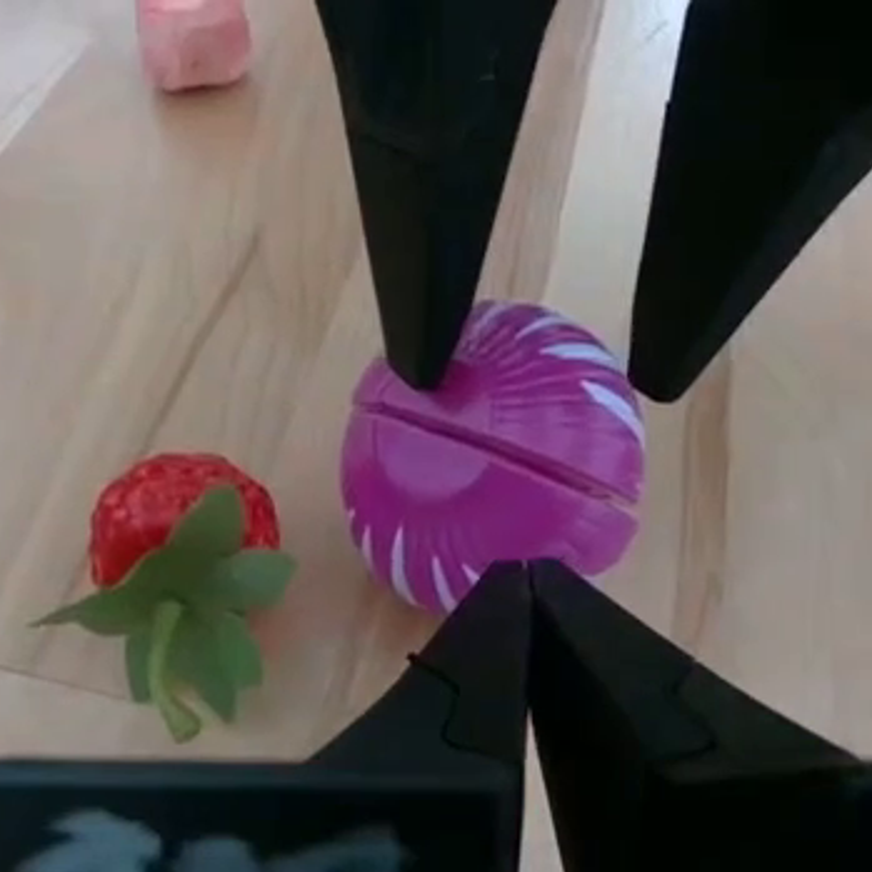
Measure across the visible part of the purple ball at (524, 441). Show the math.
Physical size ~ 4.9 cm
Opposite edges: (342, 488), (638, 413)
Size in the image = sqrt((638 - 342)**2 + (488 - 413)**2) = 305 px
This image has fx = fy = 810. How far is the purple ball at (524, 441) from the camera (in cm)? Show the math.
Distance = focal length * physical size / size in the image = 810 * 4.9 / 305 = 13.0 cm
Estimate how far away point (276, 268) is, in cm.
19.2
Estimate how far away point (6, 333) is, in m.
0.174
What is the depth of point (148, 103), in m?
0.218
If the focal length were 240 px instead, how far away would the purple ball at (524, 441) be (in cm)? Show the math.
Distance = focal length * physical size / size in the image = 240 * 4.9 / 305 = 3.9 cm
